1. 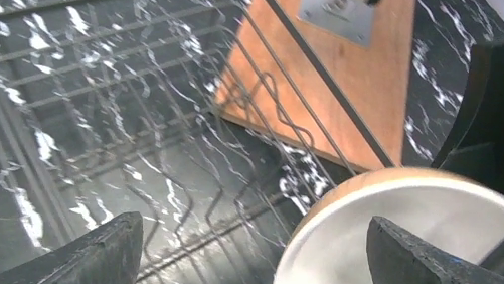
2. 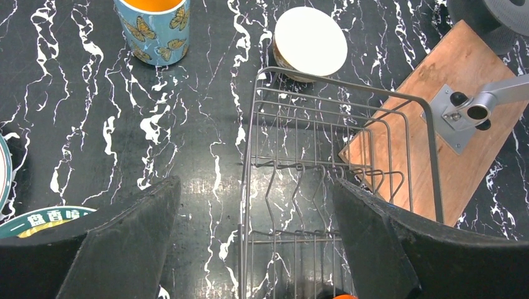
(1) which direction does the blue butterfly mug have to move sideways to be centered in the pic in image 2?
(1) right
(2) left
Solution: 1
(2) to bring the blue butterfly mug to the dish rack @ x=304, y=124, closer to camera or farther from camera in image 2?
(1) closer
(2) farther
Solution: 2
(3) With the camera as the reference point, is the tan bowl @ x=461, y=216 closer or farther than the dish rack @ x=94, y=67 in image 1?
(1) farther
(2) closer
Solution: 2
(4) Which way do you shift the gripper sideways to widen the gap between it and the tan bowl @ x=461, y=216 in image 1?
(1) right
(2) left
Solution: 2
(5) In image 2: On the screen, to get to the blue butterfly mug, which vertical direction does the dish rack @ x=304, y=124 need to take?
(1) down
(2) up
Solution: 2
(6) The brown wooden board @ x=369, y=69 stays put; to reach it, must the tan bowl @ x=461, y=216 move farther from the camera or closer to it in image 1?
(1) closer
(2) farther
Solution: 2
